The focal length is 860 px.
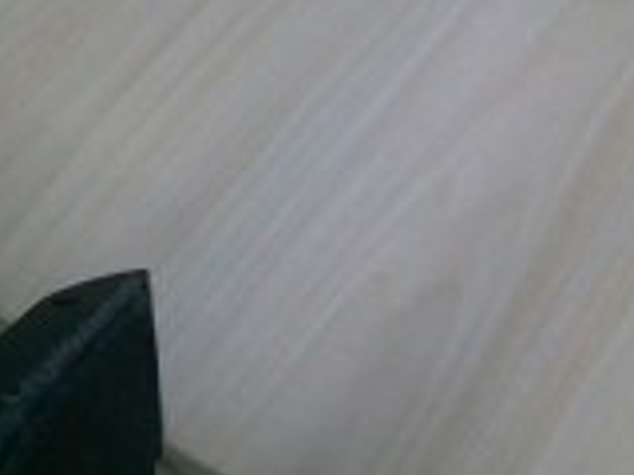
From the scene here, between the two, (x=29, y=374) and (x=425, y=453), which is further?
(x=425, y=453)

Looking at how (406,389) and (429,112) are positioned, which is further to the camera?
(429,112)

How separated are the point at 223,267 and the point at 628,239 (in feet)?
0.423

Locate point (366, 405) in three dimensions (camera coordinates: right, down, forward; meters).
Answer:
(0.015, 0.050, 0.256)

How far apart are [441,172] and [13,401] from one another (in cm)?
22.4

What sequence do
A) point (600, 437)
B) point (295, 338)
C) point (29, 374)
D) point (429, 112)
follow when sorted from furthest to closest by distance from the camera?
point (429, 112)
point (295, 338)
point (600, 437)
point (29, 374)

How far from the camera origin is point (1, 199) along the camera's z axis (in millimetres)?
299

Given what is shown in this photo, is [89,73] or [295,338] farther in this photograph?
[89,73]

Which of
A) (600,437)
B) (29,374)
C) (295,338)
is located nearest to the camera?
(29,374)

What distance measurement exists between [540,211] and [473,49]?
2.57 inches

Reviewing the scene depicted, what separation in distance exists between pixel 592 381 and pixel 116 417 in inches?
7.72

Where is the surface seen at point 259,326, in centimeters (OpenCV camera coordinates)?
(-1.7, 2.8, 26.9)

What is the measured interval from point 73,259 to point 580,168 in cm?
16.7

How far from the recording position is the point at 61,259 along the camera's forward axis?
0.943 ft

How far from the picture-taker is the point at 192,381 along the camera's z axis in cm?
26.6

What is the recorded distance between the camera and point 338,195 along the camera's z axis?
28.3 centimetres

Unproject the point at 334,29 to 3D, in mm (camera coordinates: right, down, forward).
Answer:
(7, -73, 308)

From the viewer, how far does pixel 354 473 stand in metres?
0.250

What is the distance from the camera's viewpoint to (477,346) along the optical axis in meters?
0.259

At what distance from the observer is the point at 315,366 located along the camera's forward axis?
26.3 centimetres

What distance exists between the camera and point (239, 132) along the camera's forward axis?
297 mm

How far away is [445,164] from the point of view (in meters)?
0.283
